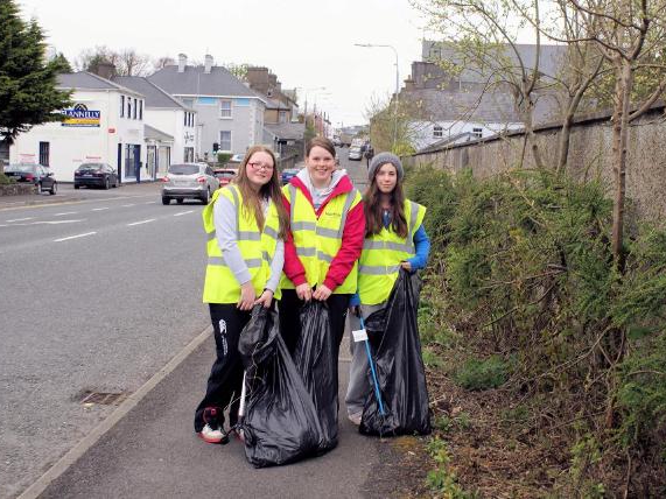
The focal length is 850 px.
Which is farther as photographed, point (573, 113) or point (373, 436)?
point (573, 113)

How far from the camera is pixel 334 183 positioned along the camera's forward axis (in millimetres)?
5106

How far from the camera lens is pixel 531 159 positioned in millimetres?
8792

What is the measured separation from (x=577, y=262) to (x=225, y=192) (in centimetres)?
200

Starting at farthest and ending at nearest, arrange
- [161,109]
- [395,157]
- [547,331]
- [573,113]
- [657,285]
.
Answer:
[161,109] > [573,113] > [395,157] > [547,331] > [657,285]

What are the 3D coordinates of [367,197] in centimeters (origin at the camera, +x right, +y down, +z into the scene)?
(22, -33, 534)

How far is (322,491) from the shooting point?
4.23 meters

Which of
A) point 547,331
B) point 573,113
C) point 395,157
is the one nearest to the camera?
point 547,331

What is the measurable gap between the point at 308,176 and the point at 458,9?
12.1 feet

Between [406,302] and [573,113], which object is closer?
[406,302]

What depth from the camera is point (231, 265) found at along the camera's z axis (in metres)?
4.76

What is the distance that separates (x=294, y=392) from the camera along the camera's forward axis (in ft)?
15.4

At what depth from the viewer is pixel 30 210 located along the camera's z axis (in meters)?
29.1

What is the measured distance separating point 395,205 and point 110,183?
47.7 m

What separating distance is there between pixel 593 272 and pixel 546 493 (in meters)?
1.02

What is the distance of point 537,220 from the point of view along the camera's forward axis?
490 centimetres

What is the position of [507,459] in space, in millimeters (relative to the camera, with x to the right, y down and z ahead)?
(914, 1099, 4444)

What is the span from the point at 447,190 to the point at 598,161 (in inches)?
150

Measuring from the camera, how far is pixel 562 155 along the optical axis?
22.4 ft

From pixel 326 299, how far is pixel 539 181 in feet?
4.91

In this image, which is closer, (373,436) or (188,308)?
(373,436)

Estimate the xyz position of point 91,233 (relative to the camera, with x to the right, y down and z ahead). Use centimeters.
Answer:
(-547, -36, 1939)

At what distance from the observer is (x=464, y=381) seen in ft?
19.2
